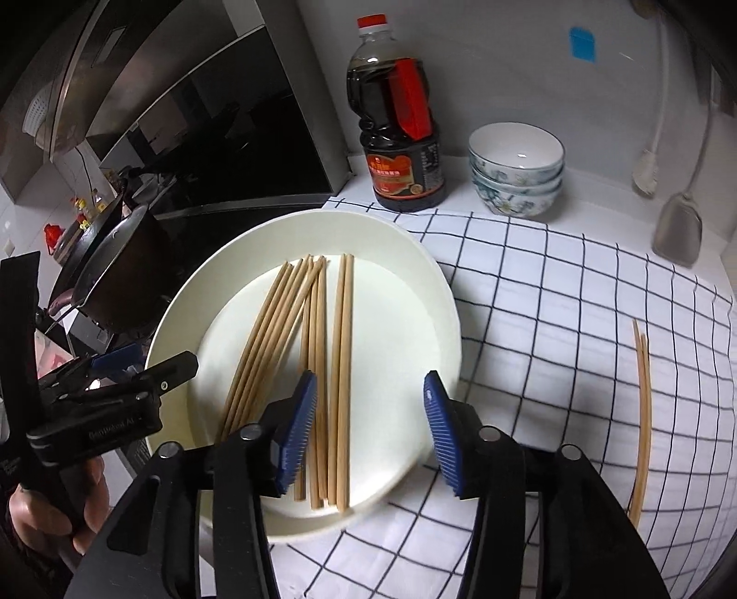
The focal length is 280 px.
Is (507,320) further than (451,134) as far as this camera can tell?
No

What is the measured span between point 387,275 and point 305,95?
278 mm

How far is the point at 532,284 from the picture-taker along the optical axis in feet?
0.843

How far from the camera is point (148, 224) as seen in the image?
11.06 inches

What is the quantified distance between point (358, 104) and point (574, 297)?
0.313m

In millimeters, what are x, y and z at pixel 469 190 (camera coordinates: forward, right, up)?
(359, 141, 175)

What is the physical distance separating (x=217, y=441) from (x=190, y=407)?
5.9 cm

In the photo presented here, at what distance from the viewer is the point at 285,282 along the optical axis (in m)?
0.299

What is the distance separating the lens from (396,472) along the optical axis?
16.7 cm

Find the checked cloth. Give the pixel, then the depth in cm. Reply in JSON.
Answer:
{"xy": [553, 323], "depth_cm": 23.1}

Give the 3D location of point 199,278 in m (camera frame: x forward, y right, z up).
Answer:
(0.273, -0.190, 0.041)

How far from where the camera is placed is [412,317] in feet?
0.800

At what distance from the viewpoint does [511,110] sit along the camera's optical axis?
265 millimetres

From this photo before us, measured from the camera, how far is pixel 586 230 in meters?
0.280

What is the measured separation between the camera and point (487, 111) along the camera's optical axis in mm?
282

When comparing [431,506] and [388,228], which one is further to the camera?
[388,228]

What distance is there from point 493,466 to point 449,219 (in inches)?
12.02

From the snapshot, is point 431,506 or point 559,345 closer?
point 431,506
